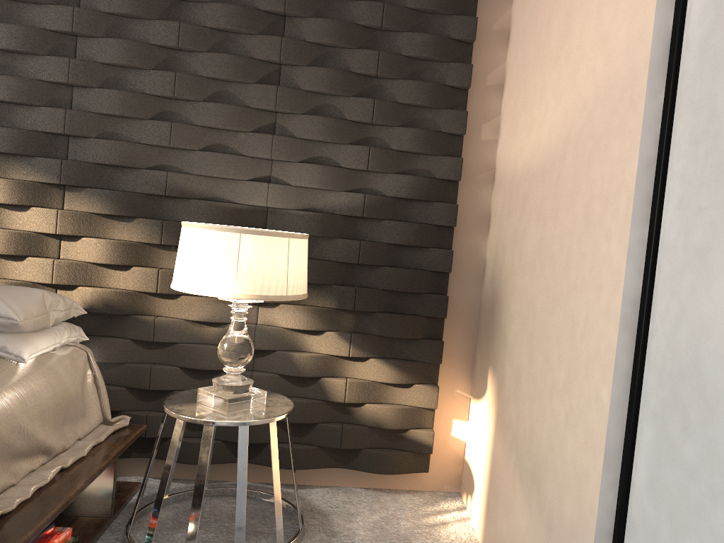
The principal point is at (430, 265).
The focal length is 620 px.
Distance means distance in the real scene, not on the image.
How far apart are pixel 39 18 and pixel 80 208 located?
758mm

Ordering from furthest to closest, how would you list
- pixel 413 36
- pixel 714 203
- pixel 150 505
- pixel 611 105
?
pixel 413 36
pixel 150 505
pixel 611 105
pixel 714 203

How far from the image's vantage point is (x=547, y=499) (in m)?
1.67

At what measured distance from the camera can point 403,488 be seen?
2.80 metres

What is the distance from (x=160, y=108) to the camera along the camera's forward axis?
2526 mm

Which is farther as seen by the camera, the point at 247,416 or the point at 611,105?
the point at 247,416

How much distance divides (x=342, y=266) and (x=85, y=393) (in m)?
1.09

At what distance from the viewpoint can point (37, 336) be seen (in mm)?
2156

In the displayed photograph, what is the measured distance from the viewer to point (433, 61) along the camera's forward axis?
2663 mm

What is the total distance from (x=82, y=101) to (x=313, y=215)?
40.0 inches

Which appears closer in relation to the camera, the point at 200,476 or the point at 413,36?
the point at 200,476

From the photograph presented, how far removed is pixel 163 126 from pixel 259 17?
0.59 meters

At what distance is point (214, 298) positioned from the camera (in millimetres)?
2585

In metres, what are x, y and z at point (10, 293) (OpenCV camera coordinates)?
(-1.45, 0.10, 2.15)

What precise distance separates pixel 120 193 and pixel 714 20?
2219mm

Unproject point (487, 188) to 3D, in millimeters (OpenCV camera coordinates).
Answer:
(255, -344, 2779)

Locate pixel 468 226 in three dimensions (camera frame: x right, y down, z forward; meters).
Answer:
(0.17, -0.17, 2.78)

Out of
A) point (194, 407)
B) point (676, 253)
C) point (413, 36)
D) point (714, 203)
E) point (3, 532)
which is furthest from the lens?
point (413, 36)

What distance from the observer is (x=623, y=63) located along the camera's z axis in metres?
1.45

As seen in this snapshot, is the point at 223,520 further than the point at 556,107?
Yes

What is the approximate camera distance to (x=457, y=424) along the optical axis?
2818mm

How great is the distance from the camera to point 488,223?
2789mm

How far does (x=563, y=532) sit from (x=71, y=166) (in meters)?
2.24
